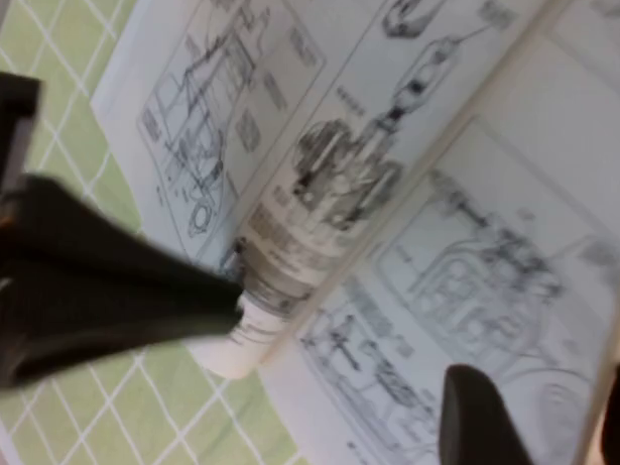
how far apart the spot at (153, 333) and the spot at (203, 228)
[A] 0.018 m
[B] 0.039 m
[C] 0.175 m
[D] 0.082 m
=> [D]
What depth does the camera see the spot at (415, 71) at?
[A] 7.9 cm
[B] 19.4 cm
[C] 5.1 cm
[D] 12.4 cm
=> [B]
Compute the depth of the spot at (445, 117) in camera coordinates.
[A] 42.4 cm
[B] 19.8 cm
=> [B]
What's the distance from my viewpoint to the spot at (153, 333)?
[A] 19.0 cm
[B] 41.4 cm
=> [A]
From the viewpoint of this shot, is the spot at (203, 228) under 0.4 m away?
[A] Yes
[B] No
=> [A]
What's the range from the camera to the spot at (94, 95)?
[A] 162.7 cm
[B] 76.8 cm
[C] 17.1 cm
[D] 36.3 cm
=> [D]
